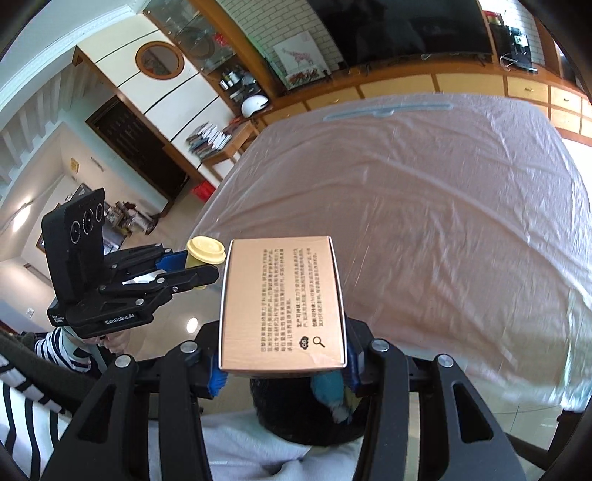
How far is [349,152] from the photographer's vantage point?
1.043 feet

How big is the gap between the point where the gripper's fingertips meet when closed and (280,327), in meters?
0.060

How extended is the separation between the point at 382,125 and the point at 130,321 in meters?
0.422

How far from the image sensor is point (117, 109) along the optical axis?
2.284 meters

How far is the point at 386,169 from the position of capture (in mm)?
260

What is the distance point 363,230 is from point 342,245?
1.13 inches

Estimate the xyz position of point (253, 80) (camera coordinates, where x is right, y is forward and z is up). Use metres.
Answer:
(-0.321, 1.771, 1.670)

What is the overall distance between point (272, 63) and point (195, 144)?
111.1cm

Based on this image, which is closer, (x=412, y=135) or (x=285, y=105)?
(x=412, y=135)

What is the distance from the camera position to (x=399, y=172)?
0.246 m

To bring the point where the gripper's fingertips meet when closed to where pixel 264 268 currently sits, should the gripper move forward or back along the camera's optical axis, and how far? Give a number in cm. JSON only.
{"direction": "back", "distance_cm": 4.5}

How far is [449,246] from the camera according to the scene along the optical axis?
0.555ft

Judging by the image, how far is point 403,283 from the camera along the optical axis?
0.590 ft

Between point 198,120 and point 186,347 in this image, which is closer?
point 186,347

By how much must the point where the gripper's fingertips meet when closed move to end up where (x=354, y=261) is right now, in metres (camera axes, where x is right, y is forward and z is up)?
(0.067, 0.089, 0.025)

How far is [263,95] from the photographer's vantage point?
1.883 m

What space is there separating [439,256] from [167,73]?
8.173ft

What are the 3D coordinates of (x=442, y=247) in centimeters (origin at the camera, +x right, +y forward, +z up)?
(14.4, 17.3, 0.2)

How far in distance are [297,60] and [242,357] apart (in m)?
2.372

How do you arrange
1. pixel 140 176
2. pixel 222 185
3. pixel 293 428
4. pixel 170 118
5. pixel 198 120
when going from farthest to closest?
pixel 140 176, pixel 198 120, pixel 170 118, pixel 222 185, pixel 293 428

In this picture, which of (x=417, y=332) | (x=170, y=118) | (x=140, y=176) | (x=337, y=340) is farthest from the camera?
(x=140, y=176)

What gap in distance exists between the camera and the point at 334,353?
65 mm

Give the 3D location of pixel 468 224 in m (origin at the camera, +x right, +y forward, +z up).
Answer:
(0.176, 0.167, 0.025)

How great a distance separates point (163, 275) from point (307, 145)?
0.344 m

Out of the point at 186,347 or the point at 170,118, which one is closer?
the point at 186,347

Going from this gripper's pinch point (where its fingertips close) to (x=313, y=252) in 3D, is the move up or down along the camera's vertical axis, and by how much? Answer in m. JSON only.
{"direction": "up", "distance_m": 0.035}

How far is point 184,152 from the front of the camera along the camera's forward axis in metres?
1.782
